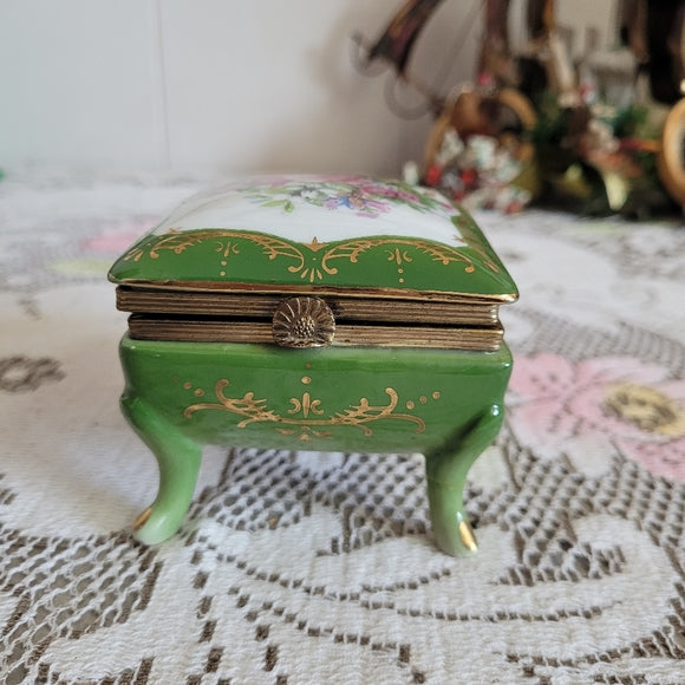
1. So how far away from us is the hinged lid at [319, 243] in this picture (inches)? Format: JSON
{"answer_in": 7.6}
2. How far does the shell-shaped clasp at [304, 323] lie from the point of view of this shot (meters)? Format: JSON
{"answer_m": 0.189}
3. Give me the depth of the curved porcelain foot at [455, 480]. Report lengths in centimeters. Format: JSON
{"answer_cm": 20.8}
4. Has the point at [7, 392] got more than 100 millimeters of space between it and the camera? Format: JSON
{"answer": true}
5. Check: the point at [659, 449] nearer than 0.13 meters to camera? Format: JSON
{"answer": false}
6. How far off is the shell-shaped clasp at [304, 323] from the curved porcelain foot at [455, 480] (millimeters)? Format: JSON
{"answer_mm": 48}
